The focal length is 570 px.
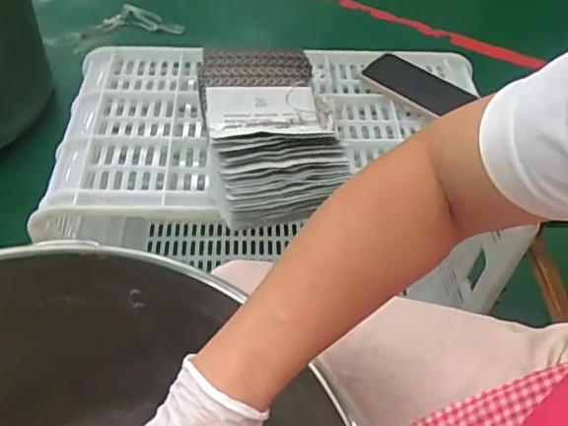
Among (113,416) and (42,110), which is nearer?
(113,416)

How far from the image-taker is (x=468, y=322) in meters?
0.544

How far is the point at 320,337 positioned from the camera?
1.090 ft

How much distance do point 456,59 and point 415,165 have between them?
0.601 meters

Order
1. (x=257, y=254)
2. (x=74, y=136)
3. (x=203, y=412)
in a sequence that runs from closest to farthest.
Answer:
(x=203, y=412)
(x=257, y=254)
(x=74, y=136)

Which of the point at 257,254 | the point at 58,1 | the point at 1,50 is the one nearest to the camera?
the point at 257,254

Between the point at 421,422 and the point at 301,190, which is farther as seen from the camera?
the point at 301,190

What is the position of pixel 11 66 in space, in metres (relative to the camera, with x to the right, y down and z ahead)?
(-0.572, -0.307, 1.196)

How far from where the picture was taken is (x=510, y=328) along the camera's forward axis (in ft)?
1.712

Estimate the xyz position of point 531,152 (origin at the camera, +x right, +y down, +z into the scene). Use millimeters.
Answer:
(120, -30, 278)

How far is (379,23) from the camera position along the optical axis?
66.84 inches

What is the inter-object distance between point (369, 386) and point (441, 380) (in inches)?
2.46

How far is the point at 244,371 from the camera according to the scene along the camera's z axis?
1.030 feet

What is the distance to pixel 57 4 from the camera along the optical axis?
155.2 cm

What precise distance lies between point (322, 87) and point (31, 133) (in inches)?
30.54

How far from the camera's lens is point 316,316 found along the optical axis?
330mm

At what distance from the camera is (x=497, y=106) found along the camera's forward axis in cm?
29.7

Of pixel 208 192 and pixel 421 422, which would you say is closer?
pixel 421 422

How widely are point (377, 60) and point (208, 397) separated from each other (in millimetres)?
640

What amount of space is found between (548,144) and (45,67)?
3.986 ft

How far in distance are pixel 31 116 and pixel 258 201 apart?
86.8 cm

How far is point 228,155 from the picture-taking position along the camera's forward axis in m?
0.599

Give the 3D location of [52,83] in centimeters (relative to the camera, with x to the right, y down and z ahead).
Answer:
(-52.0, -29.2, 128.3)
